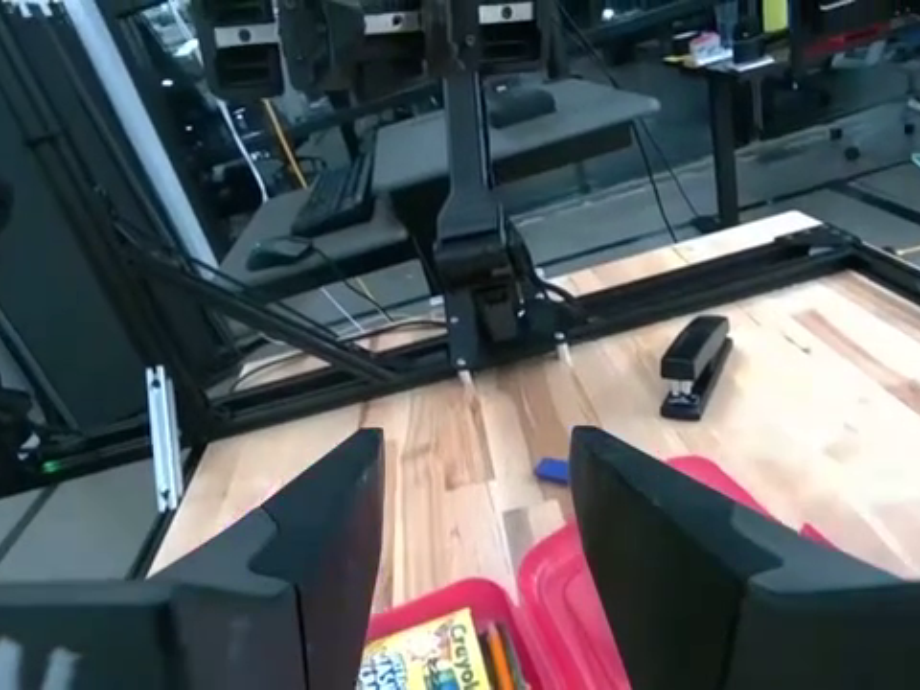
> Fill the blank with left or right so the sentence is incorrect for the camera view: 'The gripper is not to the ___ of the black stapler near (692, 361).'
left
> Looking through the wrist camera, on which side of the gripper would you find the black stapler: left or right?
right
